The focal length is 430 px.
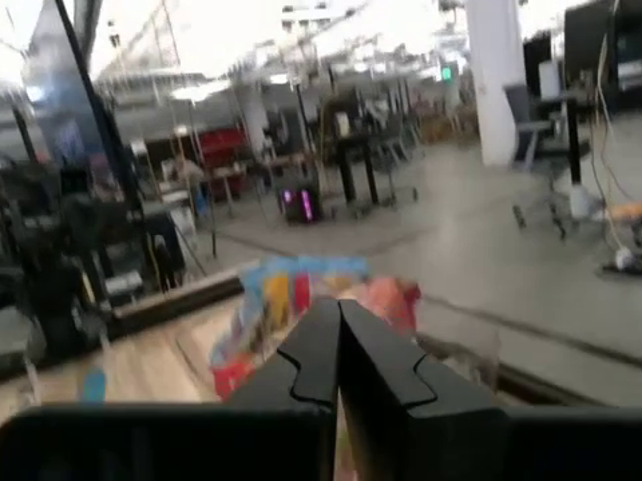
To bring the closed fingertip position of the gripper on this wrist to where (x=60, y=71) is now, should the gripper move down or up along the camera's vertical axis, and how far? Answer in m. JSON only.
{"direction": "up", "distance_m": 0.457}

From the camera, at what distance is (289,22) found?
4.80 meters

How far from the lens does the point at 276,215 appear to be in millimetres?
5185

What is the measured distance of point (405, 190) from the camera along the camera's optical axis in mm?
5390

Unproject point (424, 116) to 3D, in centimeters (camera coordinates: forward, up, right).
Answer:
(531.4, 149.6, 124.4)

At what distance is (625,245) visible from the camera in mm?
2875

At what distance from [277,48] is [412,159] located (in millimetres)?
2060

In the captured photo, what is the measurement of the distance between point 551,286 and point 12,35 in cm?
423.6

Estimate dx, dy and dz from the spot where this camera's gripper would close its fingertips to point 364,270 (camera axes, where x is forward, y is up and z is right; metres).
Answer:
(0.309, -0.010, 0.036)

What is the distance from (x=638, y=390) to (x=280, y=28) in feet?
15.03

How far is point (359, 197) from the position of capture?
5.33m

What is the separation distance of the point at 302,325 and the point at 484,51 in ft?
17.15

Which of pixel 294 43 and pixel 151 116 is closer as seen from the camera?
pixel 151 116

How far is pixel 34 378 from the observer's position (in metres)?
0.60

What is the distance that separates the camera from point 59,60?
1.06 metres

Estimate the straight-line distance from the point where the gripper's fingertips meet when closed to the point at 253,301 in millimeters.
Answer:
277

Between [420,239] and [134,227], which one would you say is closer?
[134,227]

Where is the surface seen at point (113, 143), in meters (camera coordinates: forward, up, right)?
(1.093, 0.251, -0.539)

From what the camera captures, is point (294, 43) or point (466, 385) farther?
point (294, 43)

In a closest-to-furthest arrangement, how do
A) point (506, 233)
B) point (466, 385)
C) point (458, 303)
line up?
point (466, 385)
point (458, 303)
point (506, 233)

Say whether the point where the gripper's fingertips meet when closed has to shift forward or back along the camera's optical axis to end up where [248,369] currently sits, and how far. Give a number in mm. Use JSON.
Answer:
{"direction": "forward", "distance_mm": 247}

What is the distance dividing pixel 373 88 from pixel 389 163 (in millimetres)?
902

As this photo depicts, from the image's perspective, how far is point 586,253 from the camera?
291.2cm

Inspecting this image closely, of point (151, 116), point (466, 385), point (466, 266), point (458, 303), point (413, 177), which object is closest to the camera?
point (466, 385)

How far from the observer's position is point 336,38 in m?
4.95

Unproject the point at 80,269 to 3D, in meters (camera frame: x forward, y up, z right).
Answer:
(0.653, -0.045, -0.374)

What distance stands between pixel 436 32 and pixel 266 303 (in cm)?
552.8
